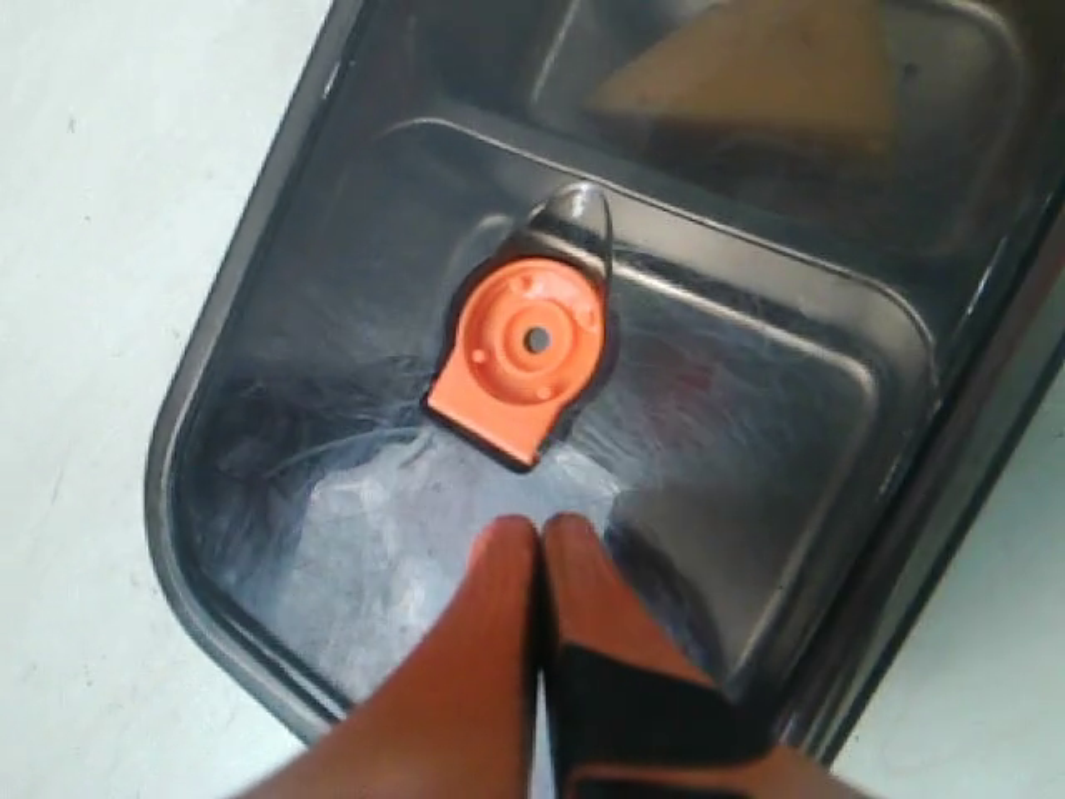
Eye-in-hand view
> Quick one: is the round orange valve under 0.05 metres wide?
yes
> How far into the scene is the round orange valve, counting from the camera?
0.157 metres
